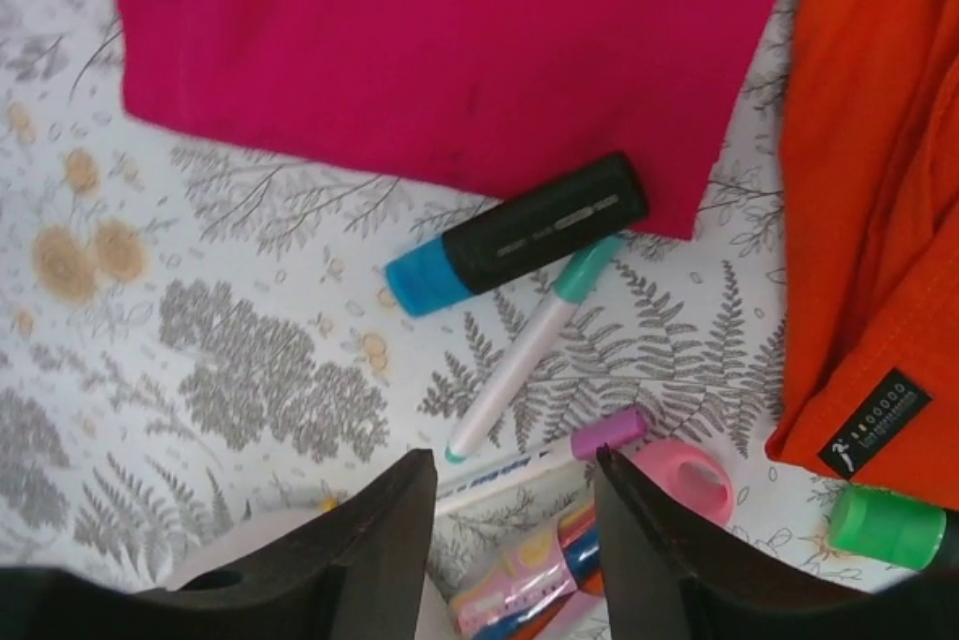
Along the gripper's pointing direction, how far is the fingertip plane from the orange cloth near 909,140?
3.6 inches.
How should I move, left or right, to get my gripper in line with the orange cloth near 909,140?
Right.
Side of the magenta cloth near 465,88 with respect to the end effector: left or right?
Left.
Along the approach direction, how far is the magenta cloth near 465,88 past the fingertips?
5.0 inches.
